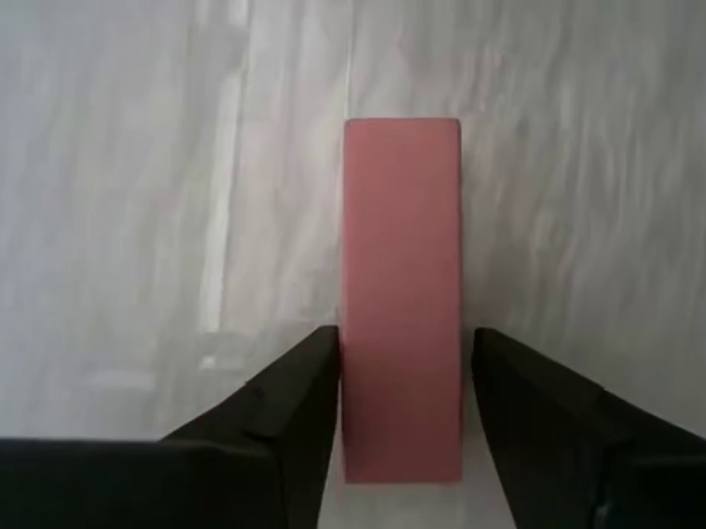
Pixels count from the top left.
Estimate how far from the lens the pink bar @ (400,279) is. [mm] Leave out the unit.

91

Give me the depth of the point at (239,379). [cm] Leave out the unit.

10.7

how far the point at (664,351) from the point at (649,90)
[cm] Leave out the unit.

5.9

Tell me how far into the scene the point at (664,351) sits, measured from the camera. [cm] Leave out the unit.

10.4

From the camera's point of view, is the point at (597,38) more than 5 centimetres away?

yes

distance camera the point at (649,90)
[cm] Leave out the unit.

10.7

